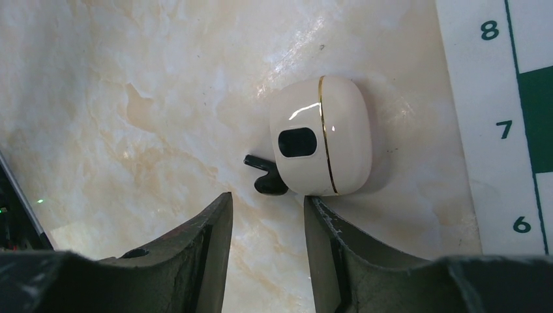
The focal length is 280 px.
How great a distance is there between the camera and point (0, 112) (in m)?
0.33

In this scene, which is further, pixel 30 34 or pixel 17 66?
pixel 17 66

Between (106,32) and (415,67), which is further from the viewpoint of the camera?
(106,32)

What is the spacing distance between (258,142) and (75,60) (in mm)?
193

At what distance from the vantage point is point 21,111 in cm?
30.3

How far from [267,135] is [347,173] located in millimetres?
57

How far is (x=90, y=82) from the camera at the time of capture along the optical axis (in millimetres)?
231

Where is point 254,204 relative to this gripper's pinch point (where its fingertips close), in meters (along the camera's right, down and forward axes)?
(-0.009, 0.007, 0.023)

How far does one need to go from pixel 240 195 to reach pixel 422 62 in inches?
4.71

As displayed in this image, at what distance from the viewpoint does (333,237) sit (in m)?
0.09

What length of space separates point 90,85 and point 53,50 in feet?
0.20

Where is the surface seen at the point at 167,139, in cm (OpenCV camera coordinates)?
(-7.7, -1.4, 19.8)

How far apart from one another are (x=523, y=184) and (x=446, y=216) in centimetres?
3.0

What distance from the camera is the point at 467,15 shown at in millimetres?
105

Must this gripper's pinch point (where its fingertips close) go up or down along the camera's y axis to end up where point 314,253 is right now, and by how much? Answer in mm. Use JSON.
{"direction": "down", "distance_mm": 18}

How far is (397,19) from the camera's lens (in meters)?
0.12

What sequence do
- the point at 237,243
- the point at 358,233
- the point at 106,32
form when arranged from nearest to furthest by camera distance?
the point at 358,233
the point at 237,243
the point at 106,32

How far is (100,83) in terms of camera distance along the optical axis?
0.23 meters

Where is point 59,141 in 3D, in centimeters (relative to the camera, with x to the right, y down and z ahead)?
(-21.4, -1.6, 27.4)

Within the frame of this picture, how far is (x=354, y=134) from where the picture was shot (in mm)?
112

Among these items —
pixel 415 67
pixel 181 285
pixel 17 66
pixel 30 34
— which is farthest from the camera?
pixel 17 66

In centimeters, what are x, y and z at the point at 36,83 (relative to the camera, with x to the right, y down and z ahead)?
(-23.9, -7.4, 27.6)

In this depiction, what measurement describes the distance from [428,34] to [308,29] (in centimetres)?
5.3

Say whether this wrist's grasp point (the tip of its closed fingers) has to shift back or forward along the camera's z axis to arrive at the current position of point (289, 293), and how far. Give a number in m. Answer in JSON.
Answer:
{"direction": "forward", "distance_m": 0.022}

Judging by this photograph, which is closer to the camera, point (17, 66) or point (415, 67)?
point (415, 67)

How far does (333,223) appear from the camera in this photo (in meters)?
0.10

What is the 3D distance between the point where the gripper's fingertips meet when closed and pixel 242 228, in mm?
43
